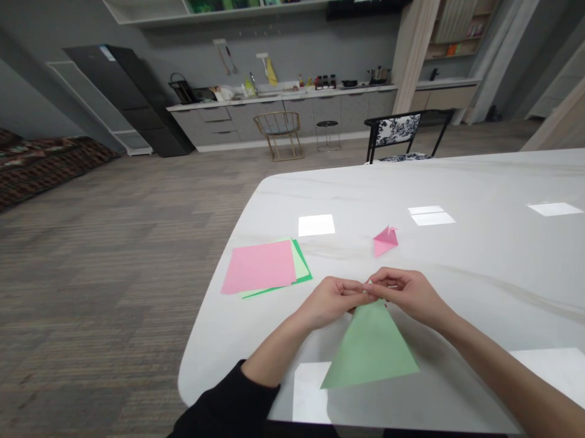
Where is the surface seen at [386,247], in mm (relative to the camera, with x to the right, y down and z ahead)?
(218, 89, 415)

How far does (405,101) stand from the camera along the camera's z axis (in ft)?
7.978

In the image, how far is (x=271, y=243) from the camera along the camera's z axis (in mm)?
504

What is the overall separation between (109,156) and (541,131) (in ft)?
19.926

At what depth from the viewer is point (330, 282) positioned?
29.0cm

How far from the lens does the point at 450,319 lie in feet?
0.683

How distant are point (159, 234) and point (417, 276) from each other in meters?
2.017

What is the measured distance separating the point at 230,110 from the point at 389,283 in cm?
366.1

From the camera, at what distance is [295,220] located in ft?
1.839

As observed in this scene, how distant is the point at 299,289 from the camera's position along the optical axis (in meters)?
0.382

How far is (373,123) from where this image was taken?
3.591 ft

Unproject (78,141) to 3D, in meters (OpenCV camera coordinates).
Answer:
(-3.561, -1.756, 3.879)

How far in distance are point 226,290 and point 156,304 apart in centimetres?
114.2

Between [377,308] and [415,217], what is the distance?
3033mm

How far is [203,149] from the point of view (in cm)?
361.2

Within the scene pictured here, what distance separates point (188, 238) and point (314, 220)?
148.1 cm

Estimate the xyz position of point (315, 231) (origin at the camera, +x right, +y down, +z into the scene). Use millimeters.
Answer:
(67, 47, 523)

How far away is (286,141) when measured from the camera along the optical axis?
262.3cm
